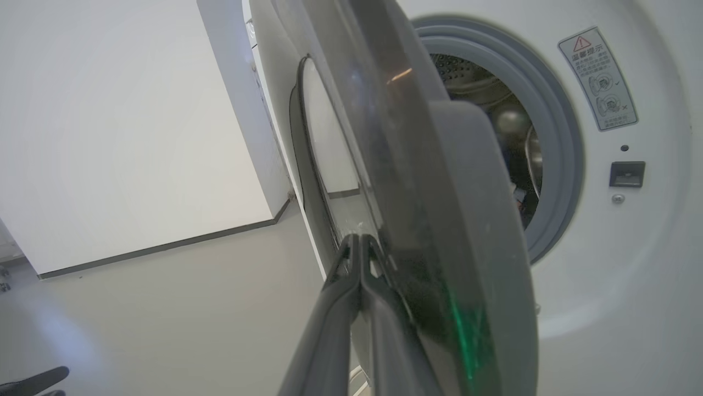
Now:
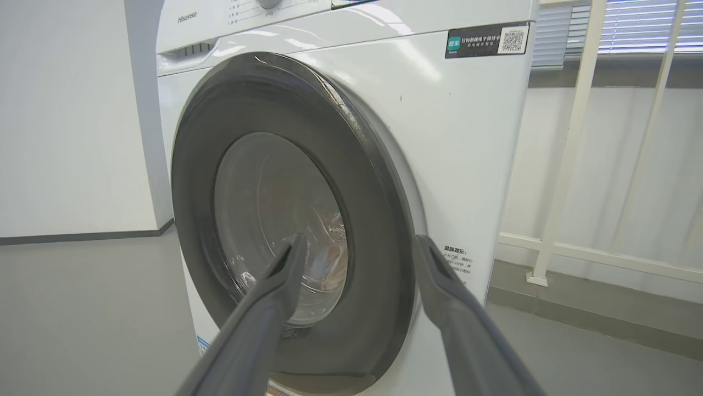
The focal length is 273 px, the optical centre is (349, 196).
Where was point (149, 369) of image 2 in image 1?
[291, 336]
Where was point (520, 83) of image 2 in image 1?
out of view
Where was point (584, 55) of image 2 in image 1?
out of view
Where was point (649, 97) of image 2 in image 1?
out of view
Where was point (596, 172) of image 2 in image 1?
out of view
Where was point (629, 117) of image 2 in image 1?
out of view
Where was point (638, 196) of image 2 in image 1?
out of view
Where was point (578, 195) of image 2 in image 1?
out of view
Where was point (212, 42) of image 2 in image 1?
out of view
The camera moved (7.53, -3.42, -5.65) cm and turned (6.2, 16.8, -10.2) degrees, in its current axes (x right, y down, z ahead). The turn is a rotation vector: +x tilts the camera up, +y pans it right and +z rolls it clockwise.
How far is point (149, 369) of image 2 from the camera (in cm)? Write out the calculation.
Match in image 1: (291, 336)
Lens distortion: too large to triangulate
Depth by eye ~ 67.3 cm
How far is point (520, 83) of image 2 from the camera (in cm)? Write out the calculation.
Match in image 1: out of view, so can't triangulate
Depth by eye ~ 21.4 cm
